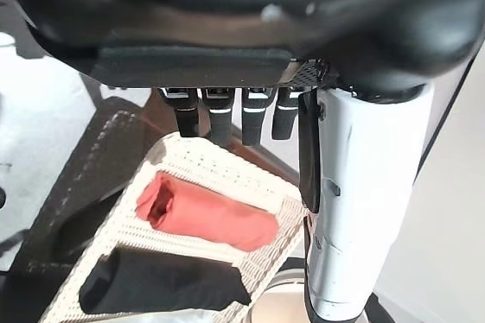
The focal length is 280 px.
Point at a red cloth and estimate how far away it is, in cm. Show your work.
Position in the image: (207, 215)
Opposite edges: (199, 236), (215, 192)
Size in pixels = sqrt((215 - 199)**2 + (236 - 192)**2) = 47 px
True size ~ 6.3 cm
Depth = focal length * true size / size in pixels = 280 * 6.3 / 47 = 37.5 cm
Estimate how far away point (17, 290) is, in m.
0.55
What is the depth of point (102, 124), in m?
0.60
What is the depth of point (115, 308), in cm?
34.5
